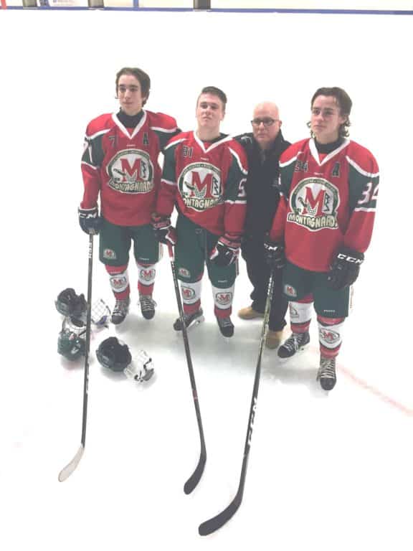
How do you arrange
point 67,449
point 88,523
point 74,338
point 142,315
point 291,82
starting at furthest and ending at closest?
point 291,82, point 142,315, point 74,338, point 67,449, point 88,523

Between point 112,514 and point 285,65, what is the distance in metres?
4.71

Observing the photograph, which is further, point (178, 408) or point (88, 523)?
point (178, 408)

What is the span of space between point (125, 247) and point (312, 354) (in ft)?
3.41

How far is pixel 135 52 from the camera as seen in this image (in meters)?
4.98

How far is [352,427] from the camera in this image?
164 cm

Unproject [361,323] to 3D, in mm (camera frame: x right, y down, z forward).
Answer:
(827, 258, 2240)

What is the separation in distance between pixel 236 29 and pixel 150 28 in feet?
3.66

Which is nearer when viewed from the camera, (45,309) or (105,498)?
(105,498)

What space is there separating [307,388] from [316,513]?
0.55m

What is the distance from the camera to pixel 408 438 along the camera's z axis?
160 cm

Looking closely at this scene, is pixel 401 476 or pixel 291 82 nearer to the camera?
pixel 401 476

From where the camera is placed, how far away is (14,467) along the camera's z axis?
4.77ft

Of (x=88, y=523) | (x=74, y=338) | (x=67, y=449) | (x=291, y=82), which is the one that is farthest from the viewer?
(x=291, y=82)

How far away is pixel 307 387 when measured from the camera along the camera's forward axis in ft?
5.98

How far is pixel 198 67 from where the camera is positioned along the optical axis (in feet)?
15.5

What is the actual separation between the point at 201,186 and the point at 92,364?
94cm

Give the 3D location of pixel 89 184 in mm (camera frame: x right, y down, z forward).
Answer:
(-529, -409, 1897)

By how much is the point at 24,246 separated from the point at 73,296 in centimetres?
97

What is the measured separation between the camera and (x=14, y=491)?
1379 millimetres

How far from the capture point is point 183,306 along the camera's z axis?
214 cm

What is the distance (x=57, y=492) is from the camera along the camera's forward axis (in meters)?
1.38

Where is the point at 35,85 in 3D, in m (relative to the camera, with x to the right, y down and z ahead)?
(-2.04, -2.27, 5.03)
